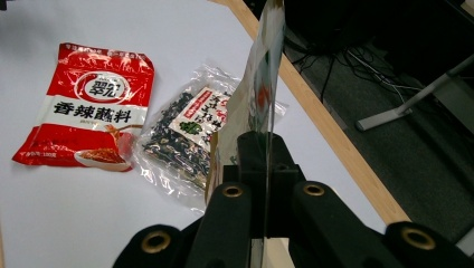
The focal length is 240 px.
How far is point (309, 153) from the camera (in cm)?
45.8
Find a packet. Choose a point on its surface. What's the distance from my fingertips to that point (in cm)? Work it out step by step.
Where the fingertips would meet: at (255, 148), depth ~ 11.2 cm
Packet: at (86, 130), depth ~ 36.1 cm
Forward = object depth - fingertip depth = 36.1 - 11.2 = 24.9 cm
Right of the fingertips ~ -23.3 cm
Down from the fingertips ~ -1.3 cm
Distance = sqrt(forward**2 + right**2 + down**2) = sqrt(24.9**2 + (-23.3)**2 + (-1.3)**2) = 34.1 cm
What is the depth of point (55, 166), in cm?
33.7
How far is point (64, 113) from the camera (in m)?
0.366
